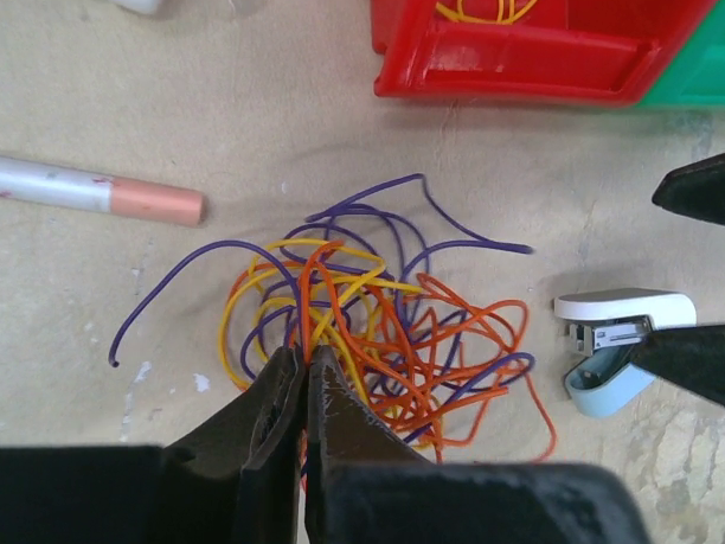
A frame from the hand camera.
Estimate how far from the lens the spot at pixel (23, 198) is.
16.3 centimetres
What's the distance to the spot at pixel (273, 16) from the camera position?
19.6 centimetres
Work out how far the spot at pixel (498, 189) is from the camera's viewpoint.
23.6 centimetres
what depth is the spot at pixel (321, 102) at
20.4 centimetres
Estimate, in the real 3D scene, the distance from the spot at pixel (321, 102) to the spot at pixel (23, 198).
11.4 centimetres
